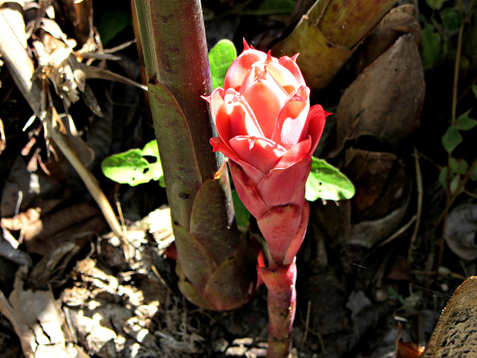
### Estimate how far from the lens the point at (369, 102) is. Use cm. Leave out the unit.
75.1

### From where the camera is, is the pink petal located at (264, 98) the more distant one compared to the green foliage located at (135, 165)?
nope

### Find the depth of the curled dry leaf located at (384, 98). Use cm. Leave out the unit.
74.3

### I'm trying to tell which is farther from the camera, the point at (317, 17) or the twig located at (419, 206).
twig located at (419, 206)

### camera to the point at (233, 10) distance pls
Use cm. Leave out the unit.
87.5

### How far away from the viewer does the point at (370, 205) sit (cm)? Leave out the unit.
80.9

